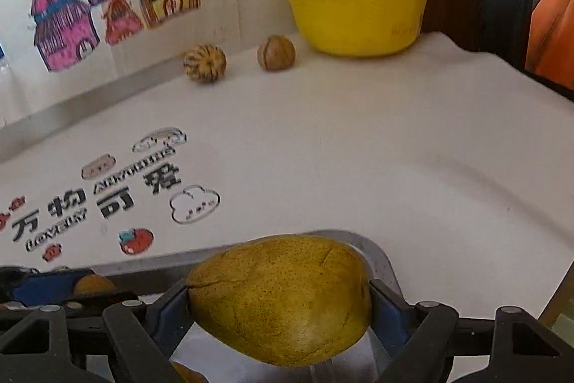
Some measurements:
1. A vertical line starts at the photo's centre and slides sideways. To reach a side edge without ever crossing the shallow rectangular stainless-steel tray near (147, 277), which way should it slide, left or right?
right
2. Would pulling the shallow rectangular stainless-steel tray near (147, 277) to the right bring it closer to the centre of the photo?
yes
